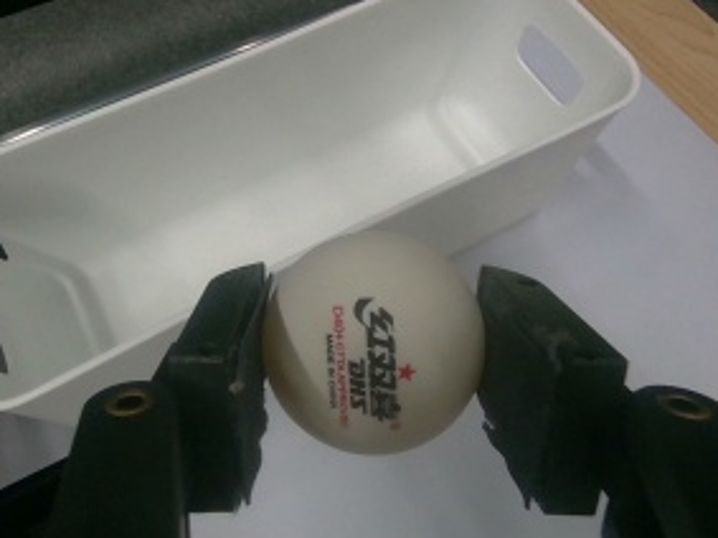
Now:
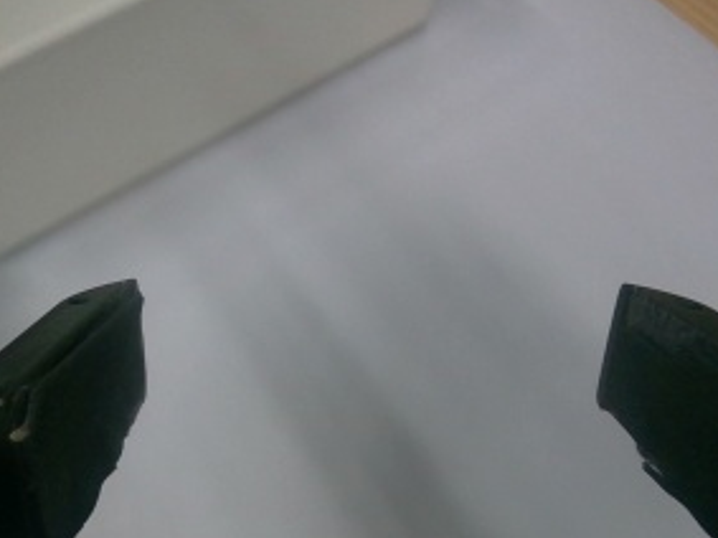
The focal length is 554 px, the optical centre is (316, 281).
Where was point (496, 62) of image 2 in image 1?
[604, 256]
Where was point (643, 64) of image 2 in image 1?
out of view
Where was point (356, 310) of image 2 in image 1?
[453, 520]
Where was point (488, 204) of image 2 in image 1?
hidden
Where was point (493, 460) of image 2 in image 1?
out of view
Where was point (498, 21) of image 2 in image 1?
[608, 210]
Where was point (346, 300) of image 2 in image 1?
[444, 507]
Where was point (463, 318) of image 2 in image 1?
out of view
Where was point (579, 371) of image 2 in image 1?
out of view
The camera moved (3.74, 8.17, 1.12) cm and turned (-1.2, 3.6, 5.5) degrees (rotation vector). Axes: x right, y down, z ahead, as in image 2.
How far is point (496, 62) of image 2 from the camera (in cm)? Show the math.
Match in image 1: (604, 256)
Lens distortion: small
Without the rotation = (604, 256) rotated by (1.2, -3.6, -5.5) degrees = (557, 220)
Disparity in y = 220 - 62 = 158 px
Pixels from centre = 220 - 281 = -61 px
Depth = (focal length * move down - pixels from centre * move ahead) / disparity = (554 * 8.17 - (-61) * 1.12) / 158 = (4526.18 - (-68.32)) / 158 = 4594.5 / 158 = 29.1 cm
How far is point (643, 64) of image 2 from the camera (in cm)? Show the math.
Match in image 1: out of view, so can't triangulate
Depth ~ 28.7 cm
